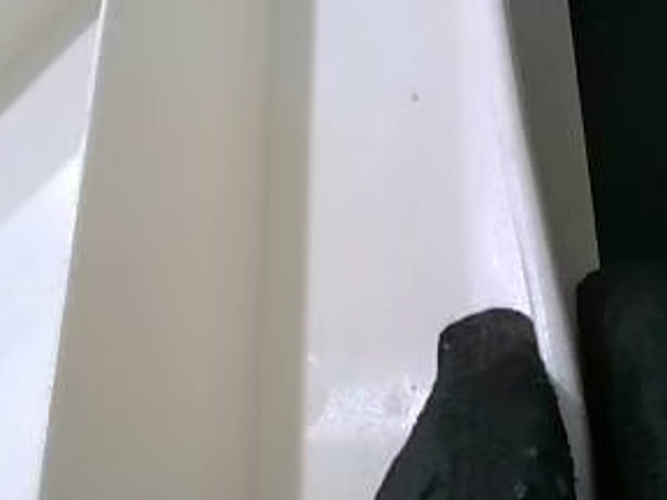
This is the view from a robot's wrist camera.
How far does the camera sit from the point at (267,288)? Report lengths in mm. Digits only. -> 153
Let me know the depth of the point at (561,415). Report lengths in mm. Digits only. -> 73
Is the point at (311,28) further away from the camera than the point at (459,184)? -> yes
